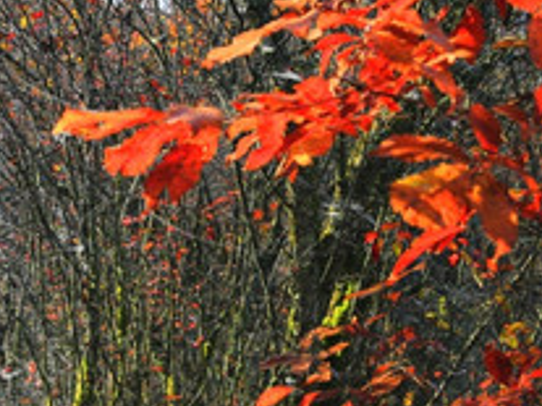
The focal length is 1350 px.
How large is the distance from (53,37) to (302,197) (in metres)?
1.16

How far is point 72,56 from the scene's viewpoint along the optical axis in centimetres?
473

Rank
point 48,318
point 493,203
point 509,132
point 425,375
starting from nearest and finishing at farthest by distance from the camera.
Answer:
point 493,203 < point 509,132 < point 425,375 < point 48,318

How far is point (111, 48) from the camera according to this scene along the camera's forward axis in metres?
4.71

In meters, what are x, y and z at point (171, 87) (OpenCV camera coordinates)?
(-0.33, -0.38, 4.43)

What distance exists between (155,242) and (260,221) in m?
0.74

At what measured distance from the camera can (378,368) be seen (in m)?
3.67

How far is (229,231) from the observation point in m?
4.52

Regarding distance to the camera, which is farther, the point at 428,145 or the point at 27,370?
the point at 27,370

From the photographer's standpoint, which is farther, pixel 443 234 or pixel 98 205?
pixel 98 205

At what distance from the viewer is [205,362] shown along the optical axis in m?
4.38

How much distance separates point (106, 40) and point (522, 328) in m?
1.99

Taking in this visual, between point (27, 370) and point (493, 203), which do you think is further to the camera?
point (27, 370)

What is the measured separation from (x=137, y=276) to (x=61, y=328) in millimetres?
505

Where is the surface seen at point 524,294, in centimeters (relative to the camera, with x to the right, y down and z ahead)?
(72, 26, 389)

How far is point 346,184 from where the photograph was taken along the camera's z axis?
151 inches

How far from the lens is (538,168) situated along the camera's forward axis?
3.33 metres

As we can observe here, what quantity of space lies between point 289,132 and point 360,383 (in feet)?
7.18

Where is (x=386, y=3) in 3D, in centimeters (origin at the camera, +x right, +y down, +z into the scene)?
(15, -27, 183)

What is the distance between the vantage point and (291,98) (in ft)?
5.76

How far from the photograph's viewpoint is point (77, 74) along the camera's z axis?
4.65m

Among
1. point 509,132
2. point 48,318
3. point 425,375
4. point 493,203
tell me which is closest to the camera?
point 493,203

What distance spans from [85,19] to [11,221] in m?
0.97
